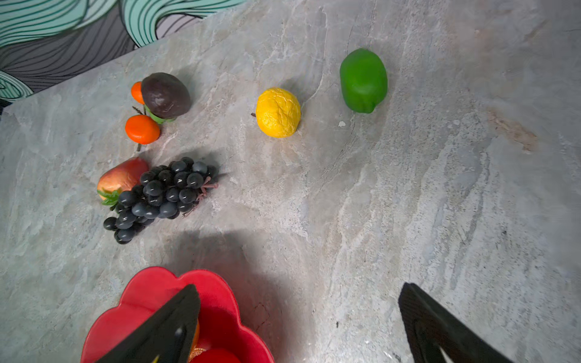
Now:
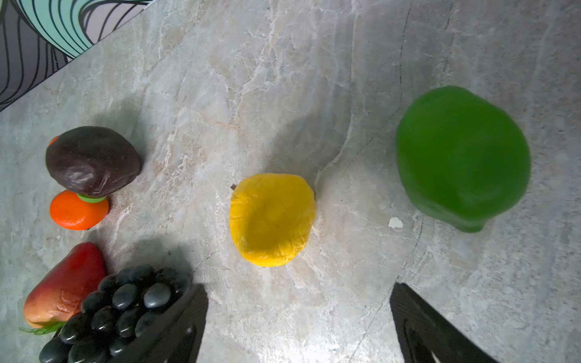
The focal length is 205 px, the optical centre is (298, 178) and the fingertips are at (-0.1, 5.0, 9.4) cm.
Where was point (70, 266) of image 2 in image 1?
[132, 163]
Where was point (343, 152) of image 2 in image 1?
[317, 91]
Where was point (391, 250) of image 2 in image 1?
[339, 137]
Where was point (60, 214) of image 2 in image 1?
[132, 128]
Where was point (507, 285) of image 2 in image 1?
[391, 146]
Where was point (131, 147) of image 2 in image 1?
[188, 91]
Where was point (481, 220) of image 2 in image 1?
[372, 106]
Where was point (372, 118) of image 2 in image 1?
[332, 75]
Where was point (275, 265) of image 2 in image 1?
[279, 137]
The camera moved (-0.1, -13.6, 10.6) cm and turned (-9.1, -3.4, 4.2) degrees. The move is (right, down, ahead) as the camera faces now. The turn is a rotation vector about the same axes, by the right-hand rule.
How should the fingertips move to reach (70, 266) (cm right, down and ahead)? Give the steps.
Same point in image 1: (132, 163)
Lens distortion: small
Corrected for the turn = (132, 163) rotated by (9.1, 3.4, -4.2) degrees = (147, 143)
Parallax in y = 143 - 266 = -123 px
Pixels from centre = 143 - 178 = -35 px
Depth = (focal length * move down - pixels from centre * move ahead) / parallax = (205 * (-13.6) - (-35) * 10.6) / (-123) = (-2788 - (-371)) / (-123) = -2417 / (-123) = 19.7 cm
Right of the camera ≈ -22.1 cm
Down from the camera ≈ 7.9 cm
From the fingertips = (right, down, depth) - fingertips = (-22.1, 7.9, 19.7) - (-0.1, 5.0, 9.4) = (-22.0, 2.9, 10.3) cm
If I closed now, would that point be between the fingertips? no
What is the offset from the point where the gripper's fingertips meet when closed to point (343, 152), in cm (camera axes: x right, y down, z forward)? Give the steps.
Same point in image 1: (317, 91)
Lens distortion: small, but non-square pixels can throw off triangulation
Depth ≈ 14.8 cm
Right of the camera = (x - centre x) * depth / focal length = (343 - 298) * 14.8 / 205 = 3.2 cm
Down from the camera = (y - centre y) * depth / focal length = (152 - 178) * 14.8 / 205 = -1.9 cm
From the fingertips = (right, down, depth) - fingertips = (3.2, -1.9, 14.8) - (-0.1, 5.0, 9.4) = (3.3, -6.9, 5.4) cm
If I closed now, would that point be between the fingertips? no
